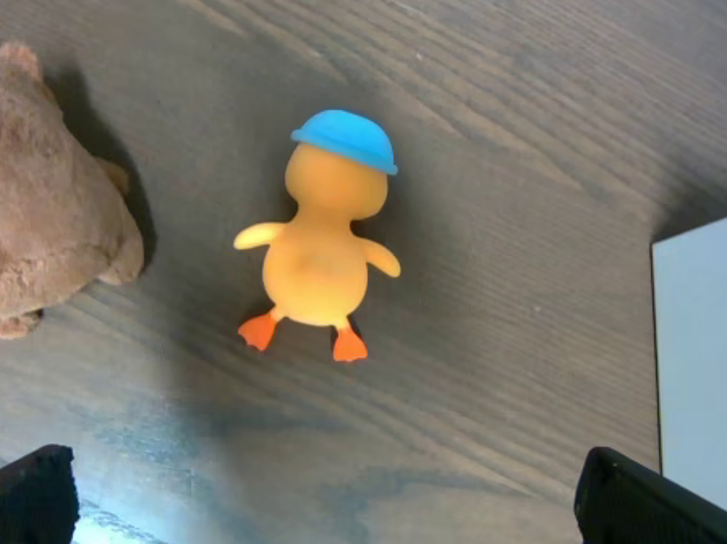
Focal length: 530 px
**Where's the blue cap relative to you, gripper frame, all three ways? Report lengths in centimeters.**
0.8 centimetres right / 3.1 centimetres up / 17.7 centimetres forward.

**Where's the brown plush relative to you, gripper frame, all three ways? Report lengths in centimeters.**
10.6 centimetres left / 1.3 centimetres up / 9.9 centimetres forward.

